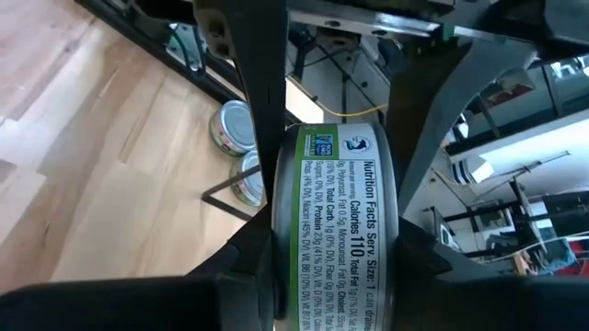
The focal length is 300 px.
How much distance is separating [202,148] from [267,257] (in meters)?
0.39

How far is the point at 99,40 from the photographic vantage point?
373 millimetres

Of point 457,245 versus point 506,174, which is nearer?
point 457,245

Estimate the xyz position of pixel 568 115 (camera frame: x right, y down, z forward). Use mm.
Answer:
(3716, -694, 4095)

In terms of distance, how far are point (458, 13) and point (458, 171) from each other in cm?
544.2

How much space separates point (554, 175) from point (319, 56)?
4.20 metres

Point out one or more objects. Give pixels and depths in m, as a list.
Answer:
- green-label tin (342,233): 0.079 m

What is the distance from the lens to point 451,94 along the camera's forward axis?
111 mm

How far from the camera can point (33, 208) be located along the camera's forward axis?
27.1 centimetres

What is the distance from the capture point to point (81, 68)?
1.134ft

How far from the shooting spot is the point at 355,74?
335.3 cm

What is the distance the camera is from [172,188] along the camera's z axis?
38.1 centimetres

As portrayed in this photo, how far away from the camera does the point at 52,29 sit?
0.34 meters

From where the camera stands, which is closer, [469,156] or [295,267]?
[295,267]

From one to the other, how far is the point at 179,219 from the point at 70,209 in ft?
0.38

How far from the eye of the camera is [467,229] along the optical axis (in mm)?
3790

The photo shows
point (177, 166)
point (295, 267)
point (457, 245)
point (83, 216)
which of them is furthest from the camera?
point (457, 245)

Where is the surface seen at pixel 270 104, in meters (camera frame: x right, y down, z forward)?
(-0.011, -0.021, 0.104)
